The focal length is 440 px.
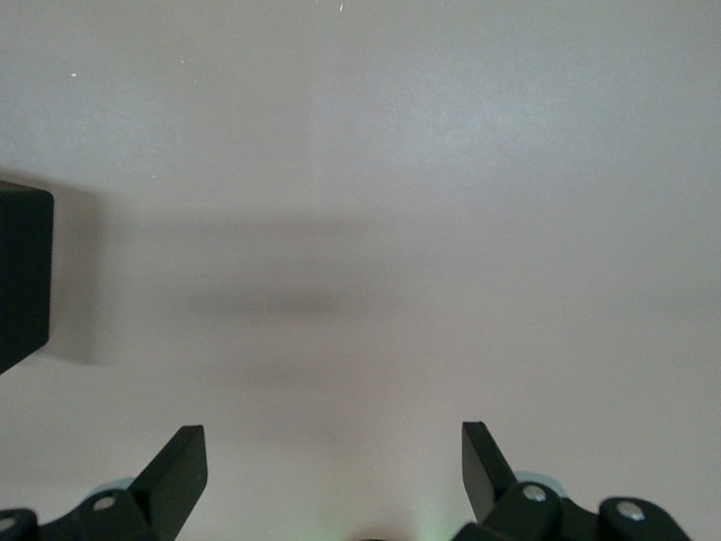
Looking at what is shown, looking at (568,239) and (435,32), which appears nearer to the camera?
(435,32)

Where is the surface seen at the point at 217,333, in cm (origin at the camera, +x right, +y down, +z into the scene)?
(-20.1, 8.4, 60.1)

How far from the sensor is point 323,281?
22.61 inches

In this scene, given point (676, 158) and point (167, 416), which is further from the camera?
point (167, 416)

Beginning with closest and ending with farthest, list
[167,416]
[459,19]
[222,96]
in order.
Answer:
[459,19] → [222,96] → [167,416]

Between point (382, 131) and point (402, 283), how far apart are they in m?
0.192

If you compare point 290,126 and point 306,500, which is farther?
point 306,500

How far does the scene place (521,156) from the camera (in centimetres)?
52.3

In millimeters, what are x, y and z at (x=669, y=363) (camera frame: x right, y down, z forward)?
(405, 120, 570)

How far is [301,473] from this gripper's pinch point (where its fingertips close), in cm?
54.1

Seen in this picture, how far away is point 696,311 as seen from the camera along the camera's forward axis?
0.552m

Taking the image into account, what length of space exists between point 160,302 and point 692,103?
0.706 m

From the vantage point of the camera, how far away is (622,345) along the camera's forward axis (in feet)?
1.865

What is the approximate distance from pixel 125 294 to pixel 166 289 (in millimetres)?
60

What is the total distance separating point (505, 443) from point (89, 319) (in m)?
0.611

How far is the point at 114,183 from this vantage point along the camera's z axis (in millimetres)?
562

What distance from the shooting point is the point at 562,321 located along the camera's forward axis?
56.6 centimetres

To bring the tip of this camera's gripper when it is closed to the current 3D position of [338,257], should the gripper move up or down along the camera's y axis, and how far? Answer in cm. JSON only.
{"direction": "up", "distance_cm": 7.9}

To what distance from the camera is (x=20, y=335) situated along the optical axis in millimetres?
546

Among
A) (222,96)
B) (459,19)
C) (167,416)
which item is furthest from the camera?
(167,416)

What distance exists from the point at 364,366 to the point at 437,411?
0.121 meters

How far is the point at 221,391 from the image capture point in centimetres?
62.0

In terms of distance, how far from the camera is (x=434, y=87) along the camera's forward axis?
0.512 metres

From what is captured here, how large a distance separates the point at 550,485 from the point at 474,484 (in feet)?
1.926

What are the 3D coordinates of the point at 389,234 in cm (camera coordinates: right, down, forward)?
(3.3, -4.7, 55.5)

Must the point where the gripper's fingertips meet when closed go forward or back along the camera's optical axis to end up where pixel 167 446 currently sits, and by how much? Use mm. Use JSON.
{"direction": "back", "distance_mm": 23}

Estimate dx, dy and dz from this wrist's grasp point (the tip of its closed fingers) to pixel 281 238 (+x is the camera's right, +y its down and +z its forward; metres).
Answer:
(-0.096, -0.104, 0.401)
